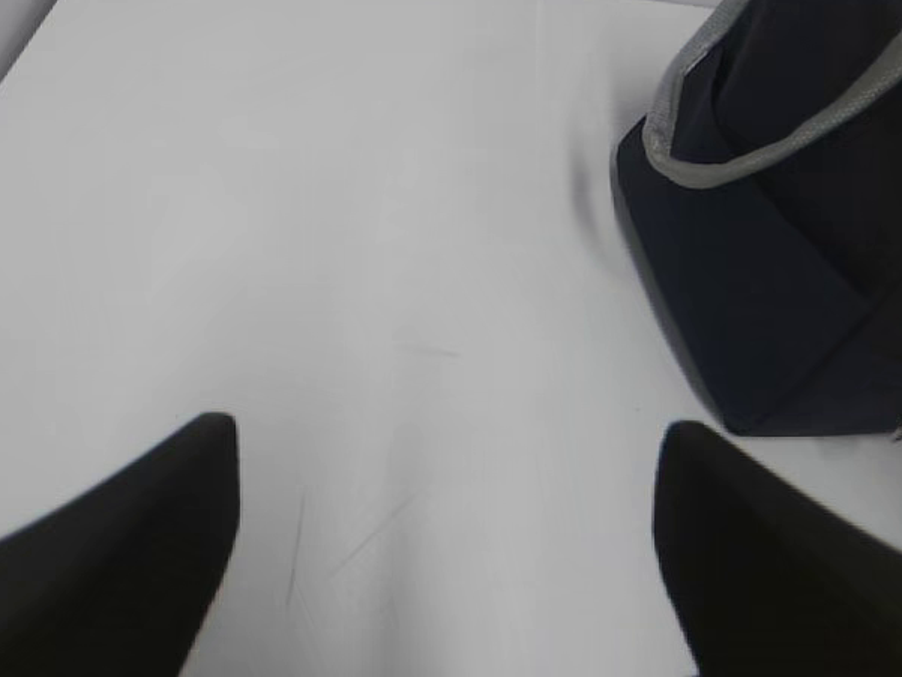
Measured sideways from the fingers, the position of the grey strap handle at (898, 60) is 18.3 cm right.
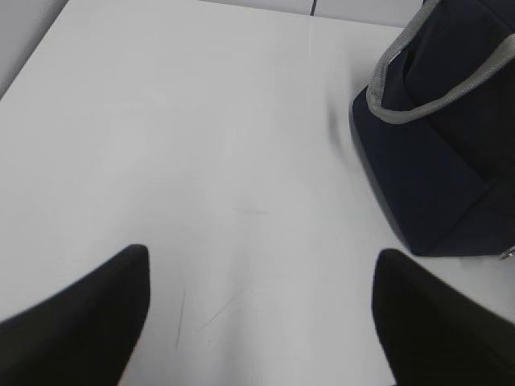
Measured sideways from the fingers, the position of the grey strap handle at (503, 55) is 18.3 cm right.
